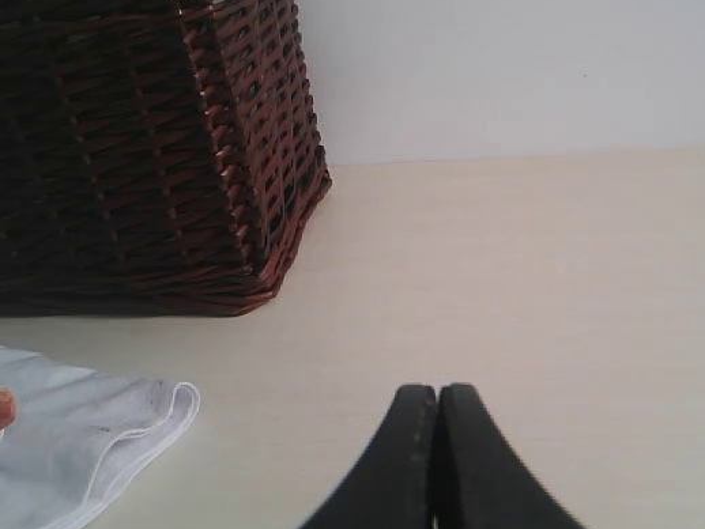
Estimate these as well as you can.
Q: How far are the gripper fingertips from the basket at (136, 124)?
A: 36.3 centimeters
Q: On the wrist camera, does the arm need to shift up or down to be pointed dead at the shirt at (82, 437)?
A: down
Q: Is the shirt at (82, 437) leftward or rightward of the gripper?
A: left
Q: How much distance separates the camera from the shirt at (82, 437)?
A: 36.3 centimeters
